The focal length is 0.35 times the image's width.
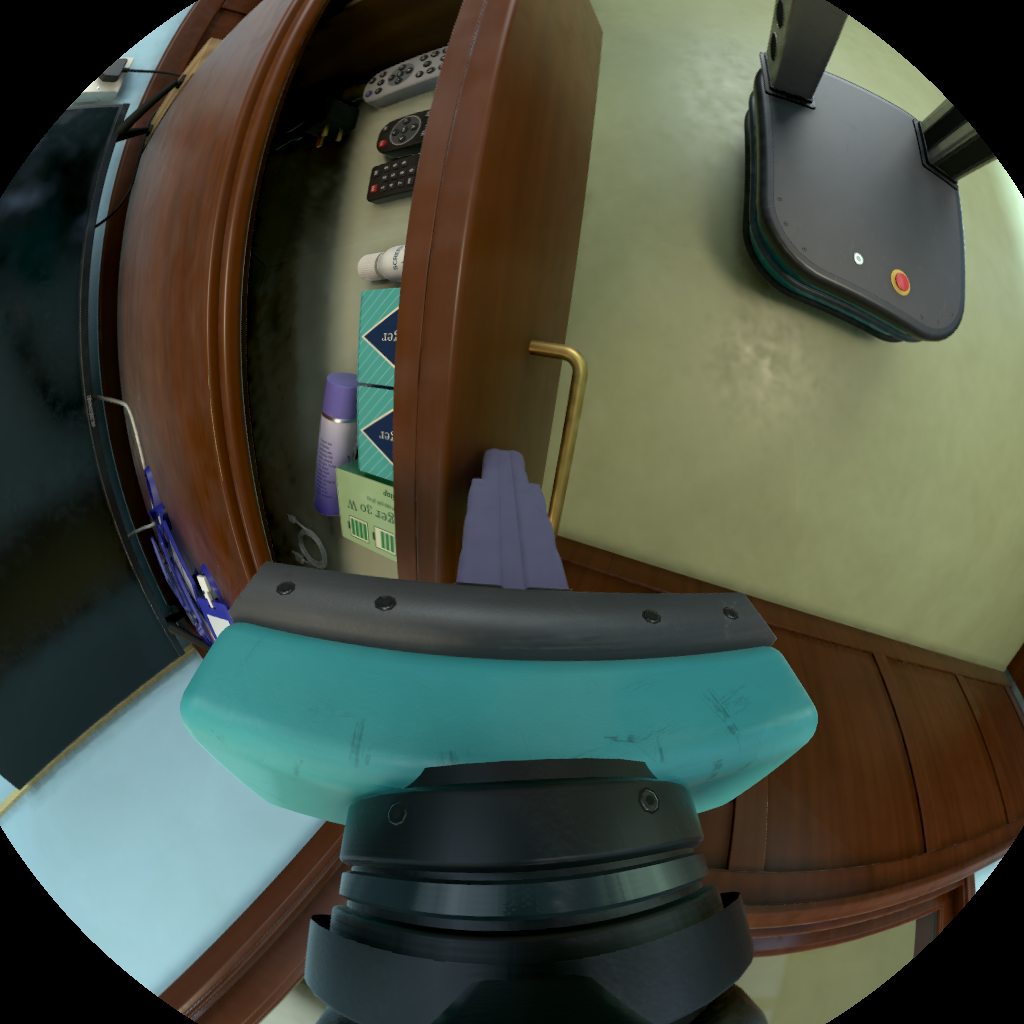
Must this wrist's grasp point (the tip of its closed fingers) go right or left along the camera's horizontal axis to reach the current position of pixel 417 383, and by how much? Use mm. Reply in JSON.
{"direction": "left", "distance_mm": 38}

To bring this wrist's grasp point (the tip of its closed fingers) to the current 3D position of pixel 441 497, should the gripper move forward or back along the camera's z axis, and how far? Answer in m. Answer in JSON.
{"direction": "back", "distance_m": 0.032}

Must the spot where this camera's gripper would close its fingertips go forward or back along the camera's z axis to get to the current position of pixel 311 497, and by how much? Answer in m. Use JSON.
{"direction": "forward", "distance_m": 0.264}

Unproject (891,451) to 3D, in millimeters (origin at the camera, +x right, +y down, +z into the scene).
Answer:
(972, -155, 550)

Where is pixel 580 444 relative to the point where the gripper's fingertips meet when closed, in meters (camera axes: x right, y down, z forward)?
(0.184, -0.152, 0.715)

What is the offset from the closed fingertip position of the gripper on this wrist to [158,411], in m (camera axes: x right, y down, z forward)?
(-0.344, -0.075, 0.019)

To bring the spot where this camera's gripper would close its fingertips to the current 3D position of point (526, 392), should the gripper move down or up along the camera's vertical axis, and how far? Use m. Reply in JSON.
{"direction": "up", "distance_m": 0.055}

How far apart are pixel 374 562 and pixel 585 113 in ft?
1.797

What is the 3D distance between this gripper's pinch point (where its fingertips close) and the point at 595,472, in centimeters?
76.7

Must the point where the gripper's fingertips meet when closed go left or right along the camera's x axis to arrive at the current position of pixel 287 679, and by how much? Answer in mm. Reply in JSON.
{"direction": "left", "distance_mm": 32}

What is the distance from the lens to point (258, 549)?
22.4cm

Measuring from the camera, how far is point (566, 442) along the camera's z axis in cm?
22.8

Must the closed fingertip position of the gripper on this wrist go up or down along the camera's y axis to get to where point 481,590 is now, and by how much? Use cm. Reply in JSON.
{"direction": "down", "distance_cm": 4.2}

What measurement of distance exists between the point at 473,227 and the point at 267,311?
1.477 feet

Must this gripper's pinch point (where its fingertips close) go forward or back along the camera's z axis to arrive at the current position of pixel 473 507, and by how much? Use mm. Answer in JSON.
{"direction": "back", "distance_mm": 71}

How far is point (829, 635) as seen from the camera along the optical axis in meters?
0.711

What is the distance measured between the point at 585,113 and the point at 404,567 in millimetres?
373

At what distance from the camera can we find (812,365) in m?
0.592

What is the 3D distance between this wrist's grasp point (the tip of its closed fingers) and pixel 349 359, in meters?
0.267

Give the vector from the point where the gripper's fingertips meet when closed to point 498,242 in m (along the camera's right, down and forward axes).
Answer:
(-0.001, -0.103, -0.068)
